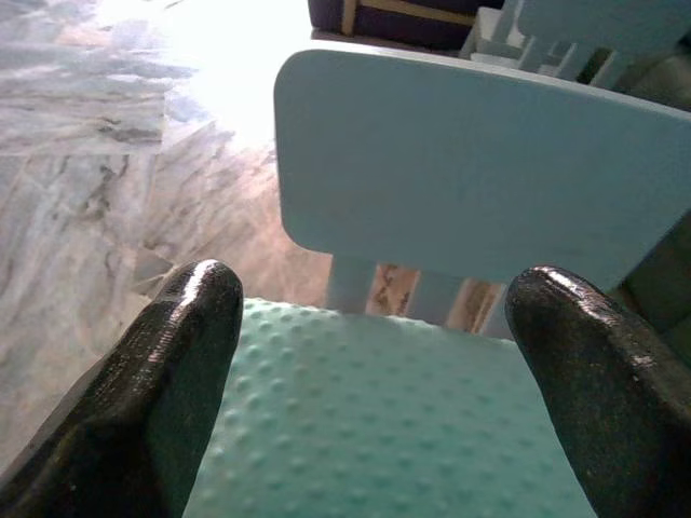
Q: Range to pixel x=635, y=353?
A: 6.6 cm.
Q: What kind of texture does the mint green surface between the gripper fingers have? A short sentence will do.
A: It is covered in small, rounded raised bumps.
Q: The spot seen at x=366, y=431 is how far from the camera?
A: 32.2 cm.
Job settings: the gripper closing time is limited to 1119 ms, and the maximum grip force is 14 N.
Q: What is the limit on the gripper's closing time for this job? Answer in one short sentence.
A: The gripper closing time is limited to 1119 ms.
Q: Pixel x=162, y=241 from the spot seen at x=366, y=431, distance?
A: 82.9 cm.
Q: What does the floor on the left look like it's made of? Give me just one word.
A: Marble
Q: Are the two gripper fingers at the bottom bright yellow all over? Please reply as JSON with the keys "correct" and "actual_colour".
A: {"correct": false, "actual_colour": "dark, nearly black"}
